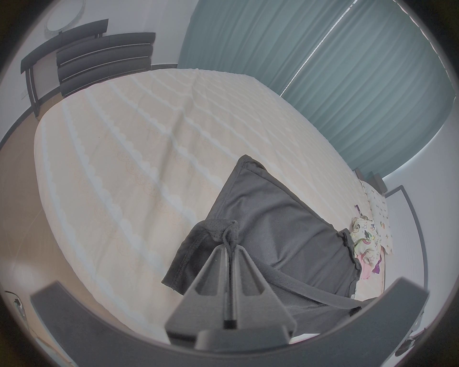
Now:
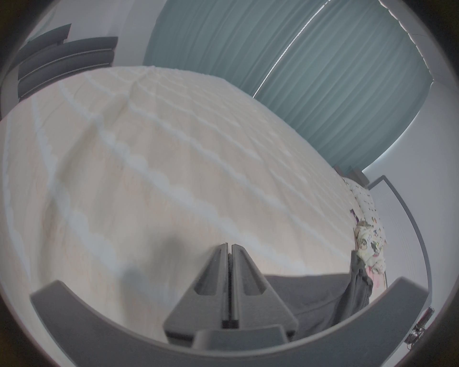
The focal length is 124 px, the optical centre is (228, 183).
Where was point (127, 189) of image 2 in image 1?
[203, 144]
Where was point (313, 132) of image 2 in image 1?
[336, 133]
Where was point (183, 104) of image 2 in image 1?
[224, 105]
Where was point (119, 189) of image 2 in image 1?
[200, 143]
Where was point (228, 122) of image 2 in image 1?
[253, 119]
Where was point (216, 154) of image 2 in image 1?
[243, 136]
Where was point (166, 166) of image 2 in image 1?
[219, 138]
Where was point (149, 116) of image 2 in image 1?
[207, 112]
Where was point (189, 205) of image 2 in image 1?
[229, 154]
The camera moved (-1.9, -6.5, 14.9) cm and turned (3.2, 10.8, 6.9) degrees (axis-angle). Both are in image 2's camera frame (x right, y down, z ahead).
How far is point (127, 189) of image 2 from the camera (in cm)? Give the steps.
In image 1: (203, 144)
Lens distortion: too large to triangulate
Estimated depth ≈ 9.2 cm
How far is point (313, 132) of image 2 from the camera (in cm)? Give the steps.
In image 1: (336, 133)
Lens distortion: too large to triangulate
Estimated depth ≈ 118.1 cm
